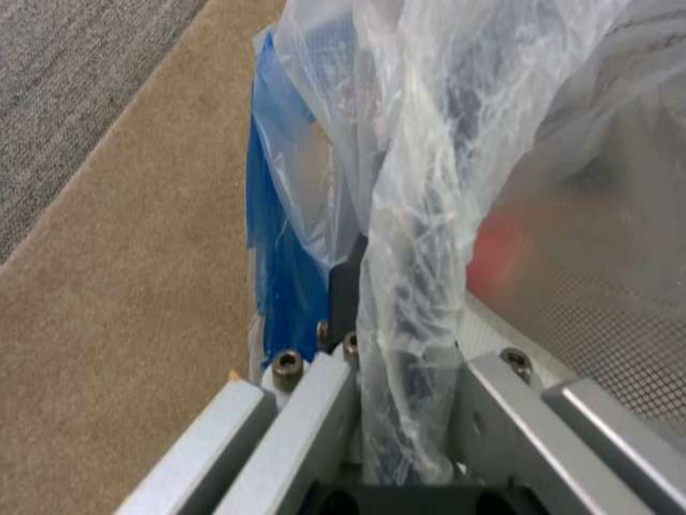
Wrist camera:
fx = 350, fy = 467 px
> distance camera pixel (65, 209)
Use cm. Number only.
41.9
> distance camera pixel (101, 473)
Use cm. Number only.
36.3
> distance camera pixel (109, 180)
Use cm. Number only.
44.1
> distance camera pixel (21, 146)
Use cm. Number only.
42.8
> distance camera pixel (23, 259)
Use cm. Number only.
39.4
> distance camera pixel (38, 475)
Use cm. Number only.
34.9
